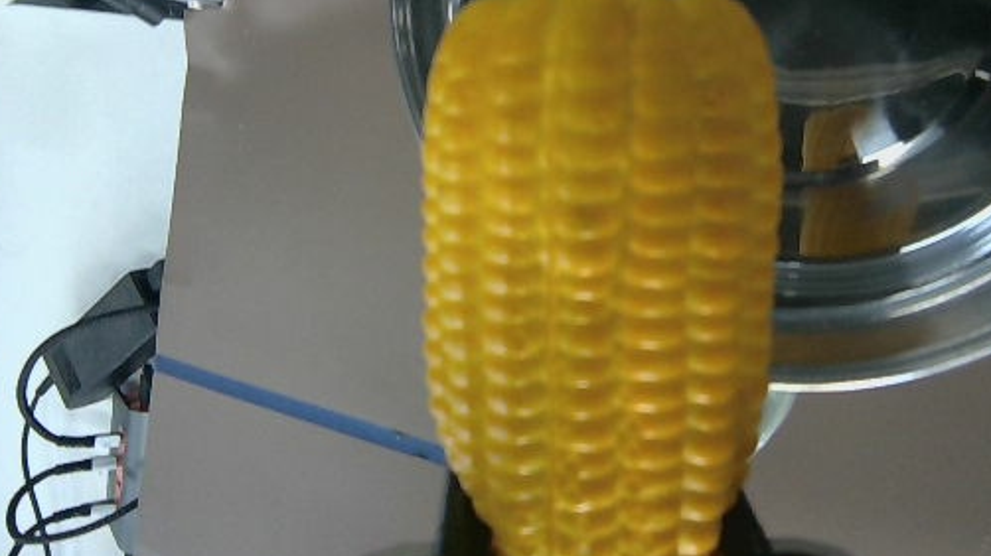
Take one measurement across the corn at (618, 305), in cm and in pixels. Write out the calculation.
Physical size ≈ 4.4 cm
Edge pixels: (427, 305), (770, 305)
Size in pixels = 770 - 427 = 343 px
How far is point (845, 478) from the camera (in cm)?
36.5
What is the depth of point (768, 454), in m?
0.377
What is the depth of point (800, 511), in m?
0.372
